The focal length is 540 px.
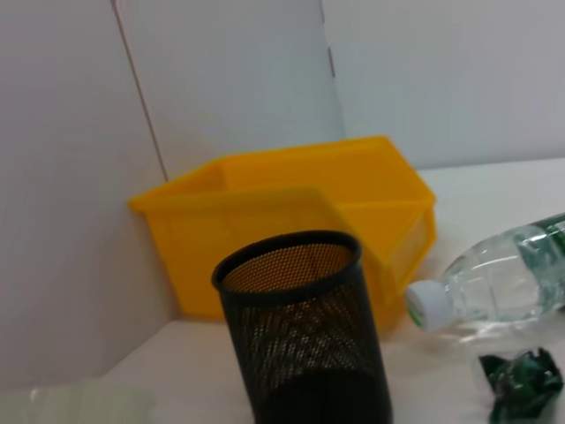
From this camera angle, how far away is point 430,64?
0.729 metres

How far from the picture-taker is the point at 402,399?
313 millimetres

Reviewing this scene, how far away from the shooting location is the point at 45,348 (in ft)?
1.258

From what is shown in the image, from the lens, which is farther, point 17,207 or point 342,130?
point 342,130

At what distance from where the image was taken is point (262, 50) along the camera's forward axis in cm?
64.2

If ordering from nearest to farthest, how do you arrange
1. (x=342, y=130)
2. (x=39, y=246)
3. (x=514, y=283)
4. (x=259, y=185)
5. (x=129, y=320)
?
1. (x=514, y=283)
2. (x=39, y=246)
3. (x=129, y=320)
4. (x=259, y=185)
5. (x=342, y=130)

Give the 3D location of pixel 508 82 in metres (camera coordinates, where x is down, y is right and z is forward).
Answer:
(-0.168, 0.295, 0.690)

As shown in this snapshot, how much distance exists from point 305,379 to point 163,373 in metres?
0.174

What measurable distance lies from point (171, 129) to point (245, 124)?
12.2 centimetres

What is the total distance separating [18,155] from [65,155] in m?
0.038

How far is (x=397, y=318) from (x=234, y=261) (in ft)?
0.504

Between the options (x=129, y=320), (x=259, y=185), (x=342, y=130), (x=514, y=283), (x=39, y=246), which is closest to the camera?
(x=514, y=283)

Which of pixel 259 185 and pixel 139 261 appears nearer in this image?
pixel 139 261

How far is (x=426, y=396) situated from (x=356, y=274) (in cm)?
9.9

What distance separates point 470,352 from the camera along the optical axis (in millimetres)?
341

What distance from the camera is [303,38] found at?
28.74 inches

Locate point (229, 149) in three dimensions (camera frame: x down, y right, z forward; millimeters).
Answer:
(-69, -51, 576)

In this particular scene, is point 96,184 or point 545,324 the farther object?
point 96,184

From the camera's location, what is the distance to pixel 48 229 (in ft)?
1.277

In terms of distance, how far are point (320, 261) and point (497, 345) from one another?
0.420ft

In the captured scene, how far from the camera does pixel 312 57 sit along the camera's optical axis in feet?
2.453

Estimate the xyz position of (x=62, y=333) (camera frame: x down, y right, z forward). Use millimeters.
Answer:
(87, -156, 395)

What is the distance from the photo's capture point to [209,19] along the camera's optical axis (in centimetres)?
55.9
